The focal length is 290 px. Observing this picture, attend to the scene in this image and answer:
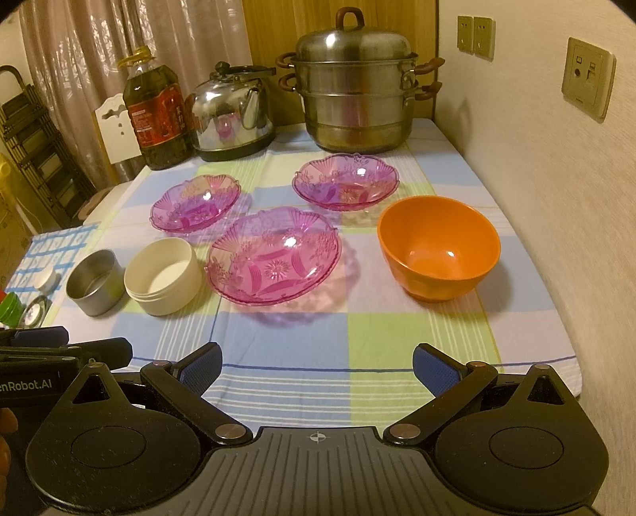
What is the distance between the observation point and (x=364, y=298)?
36.2cm

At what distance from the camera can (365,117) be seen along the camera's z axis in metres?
0.534

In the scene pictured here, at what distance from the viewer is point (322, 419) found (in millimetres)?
267

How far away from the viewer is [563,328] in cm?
28.6

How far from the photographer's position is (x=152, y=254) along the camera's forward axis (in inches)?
16.38

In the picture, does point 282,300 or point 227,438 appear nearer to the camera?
point 227,438

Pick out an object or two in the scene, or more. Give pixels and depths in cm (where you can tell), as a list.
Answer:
- kettle [231, 111]: 59.5 cm
- wall [557, 199]: 29.8 cm
- steel bowl [95, 280]
- oil bottle [157, 115]: 58.6 cm
- orange bowl [439, 246]: 37.5 cm
- steel steamer pot [352, 79]: 47.6 cm

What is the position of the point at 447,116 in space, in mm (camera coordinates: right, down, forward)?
(348, -418, 650)

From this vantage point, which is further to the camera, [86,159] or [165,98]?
[86,159]

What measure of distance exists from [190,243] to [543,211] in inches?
22.42

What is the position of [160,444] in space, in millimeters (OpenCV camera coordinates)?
(-32, 35, 48)

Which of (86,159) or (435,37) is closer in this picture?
(435,37)

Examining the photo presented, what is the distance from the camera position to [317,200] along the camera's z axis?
0.485 meters

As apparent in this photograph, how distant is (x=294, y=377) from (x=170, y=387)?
0.241m

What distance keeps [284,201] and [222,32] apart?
4.683 feet

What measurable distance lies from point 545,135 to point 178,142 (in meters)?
0.799

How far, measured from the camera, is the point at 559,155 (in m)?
0.274

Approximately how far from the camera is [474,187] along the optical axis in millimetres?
504
